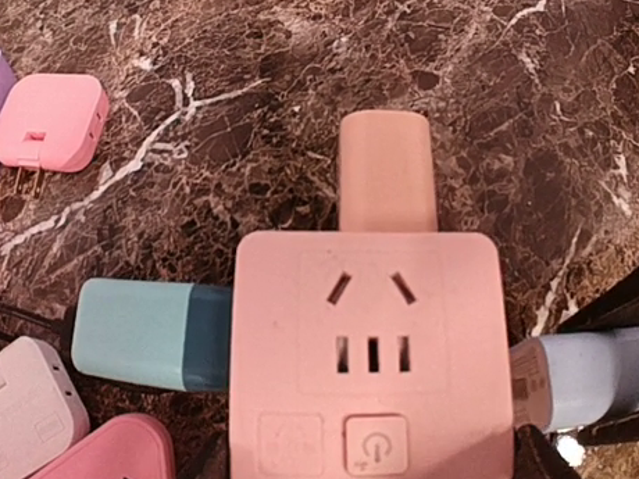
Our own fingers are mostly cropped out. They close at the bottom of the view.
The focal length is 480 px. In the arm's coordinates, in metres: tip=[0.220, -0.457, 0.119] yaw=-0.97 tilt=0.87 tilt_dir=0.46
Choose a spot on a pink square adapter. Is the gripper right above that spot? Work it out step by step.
Pink square adapter: pixel (370, 372)
Where the gripper would land: (379, 457)
Offset right in the picture ≈ -0.003 m
Offset up in the picture ≈ 0.018 m
Picture right, in the arm's axes = (cos(yaw), sin(yaw)) = (cos(-0.97), sin(-0.97)) = (0.565, -0.825)
Picture up, in the arm's axes = (-sin(yaw), cos(yaw)) = (0.825, 0.565)
Move = offset right × picture right + offset up × picture up = -0.003 × (0.565, -0.825) + 0.018 × (0.825, 0.565) = (0.013, 0.013) m
Target = tip + move = (0.220, -0.457) + (0.013, 0.013) = (0.233, -0.444) m
Distance to move = √(0.013² + 0.013²) = 0.018 m
Lined up (within 0.02 m)? 0.018 < 0.02, so yes
